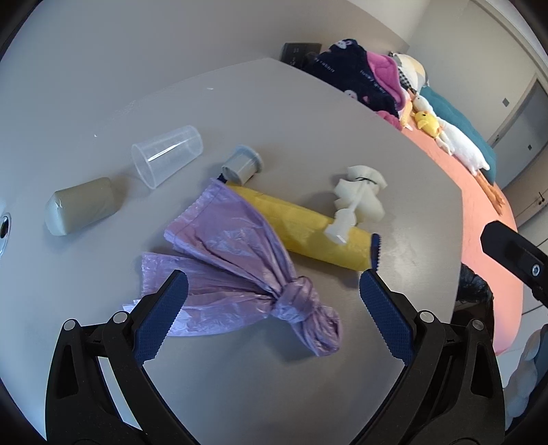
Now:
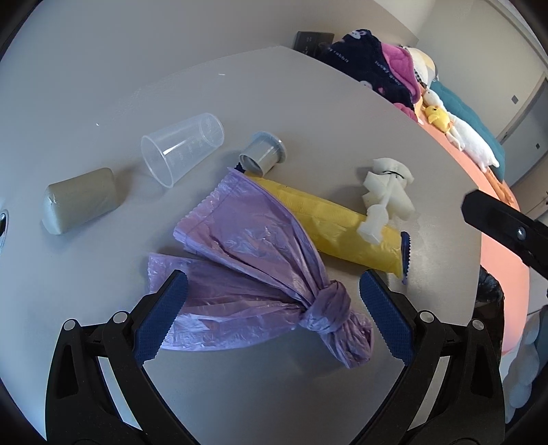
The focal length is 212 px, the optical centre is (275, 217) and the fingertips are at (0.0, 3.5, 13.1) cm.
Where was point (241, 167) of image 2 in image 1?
[224, 178]
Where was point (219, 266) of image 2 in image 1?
[202, 262]
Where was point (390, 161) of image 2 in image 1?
[364, 168]
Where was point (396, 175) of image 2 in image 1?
[367, 181]
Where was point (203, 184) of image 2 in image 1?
[190, 192]
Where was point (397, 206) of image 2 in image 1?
[366, 210]
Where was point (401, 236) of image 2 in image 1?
[371, 237]
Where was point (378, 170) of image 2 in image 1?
[352, 177]
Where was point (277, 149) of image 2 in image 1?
[255, 161]
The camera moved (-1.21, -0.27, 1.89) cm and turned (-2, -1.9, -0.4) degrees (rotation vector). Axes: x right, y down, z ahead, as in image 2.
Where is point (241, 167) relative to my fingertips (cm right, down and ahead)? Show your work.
Match in image 1: (224, 178)
Lens distortion: too large to triangulate
Estimated depth ≈ 14.9 cm
Right of the camera = (x − centre x) × depth / focal length = (241 − 275) × 14.9 / 212 = -2.4 cm
Down from the camera = (y − centre y) × depth / focal length = (167 − 217) × 14.9 / 212 = -3.5 cm
Offset = (right, down, depth) − fingertips = (-2.4, -3.5, 14.9) − (0.0, 3.5, 13.1) = (-2.4, -7.0, 1.8) cm
Between the fingers? no
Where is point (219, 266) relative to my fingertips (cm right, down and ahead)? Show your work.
Match in image 1: (202, 262)
Lens distortion: too large to triangulate
Estimated depth ≈ 11.1 cm
Right of the camera ≈ -3.1 cm
Down from the camera ≈ 2.7 cm
Offset = (right, down, depth) − fingertips = (-3.1, 2.7, 11.1) − (0.0, 3.5, 13.1) = (-3.1, -0.8, -2.0) cm
Between the fingers? maybe
